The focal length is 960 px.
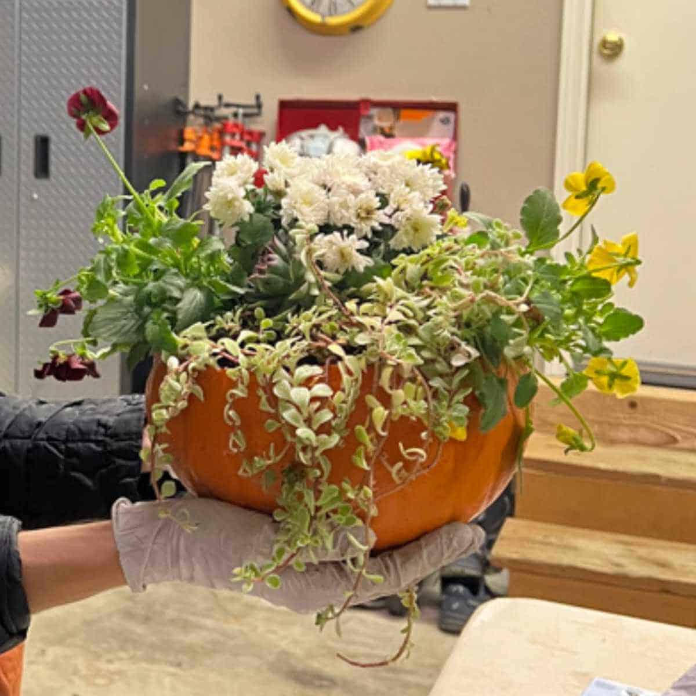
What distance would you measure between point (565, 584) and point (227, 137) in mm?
1812

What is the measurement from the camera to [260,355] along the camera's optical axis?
28.4 inches

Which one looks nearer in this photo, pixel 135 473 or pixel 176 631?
pixel 135 473

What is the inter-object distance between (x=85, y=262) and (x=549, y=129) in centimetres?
156

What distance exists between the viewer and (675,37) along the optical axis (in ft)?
9.64

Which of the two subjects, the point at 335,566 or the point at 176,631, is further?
the point at 176,631

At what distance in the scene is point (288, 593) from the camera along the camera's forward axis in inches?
32.8

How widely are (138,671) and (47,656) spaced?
257mm

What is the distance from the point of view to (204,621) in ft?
8.87

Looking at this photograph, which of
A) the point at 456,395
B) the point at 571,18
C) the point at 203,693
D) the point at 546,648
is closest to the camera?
the point at 456,395

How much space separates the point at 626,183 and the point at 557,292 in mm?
2424

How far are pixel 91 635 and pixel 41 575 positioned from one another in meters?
1.73

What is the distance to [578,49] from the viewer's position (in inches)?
117

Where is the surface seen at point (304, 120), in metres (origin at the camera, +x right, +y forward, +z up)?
(-0.15, 3.25, 0.77)

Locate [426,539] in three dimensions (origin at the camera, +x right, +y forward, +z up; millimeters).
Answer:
(66, 810, -161)

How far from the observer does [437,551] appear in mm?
808

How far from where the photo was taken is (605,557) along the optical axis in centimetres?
230

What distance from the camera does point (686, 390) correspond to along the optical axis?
2.79m

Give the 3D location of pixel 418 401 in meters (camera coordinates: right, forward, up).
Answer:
(0.05, 0.71, -0.04)

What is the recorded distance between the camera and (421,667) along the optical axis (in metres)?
2.49

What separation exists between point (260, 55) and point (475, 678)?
2.63m

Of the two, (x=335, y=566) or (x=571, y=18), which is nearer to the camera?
(x=335, y=566)

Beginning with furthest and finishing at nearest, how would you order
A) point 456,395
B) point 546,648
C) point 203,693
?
1. point 203,693
2. point 546,648
3. point 456,395
